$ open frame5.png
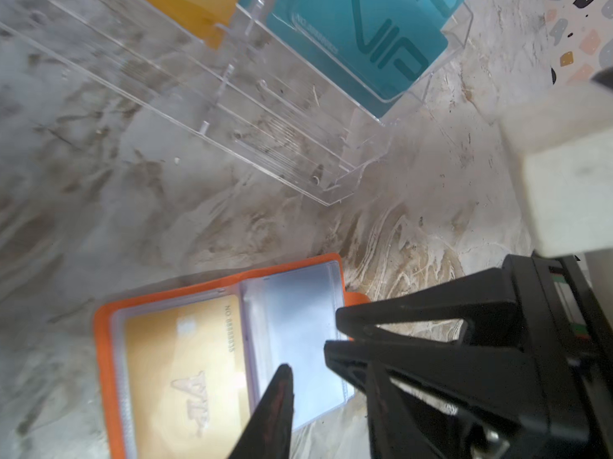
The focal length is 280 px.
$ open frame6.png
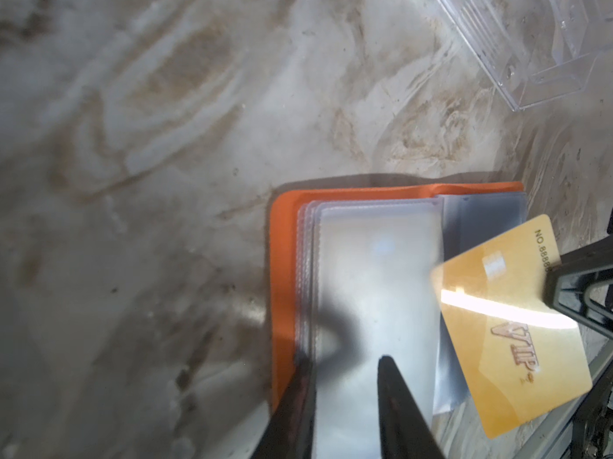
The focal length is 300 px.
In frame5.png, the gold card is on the left.
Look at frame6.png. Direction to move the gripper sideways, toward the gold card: right.
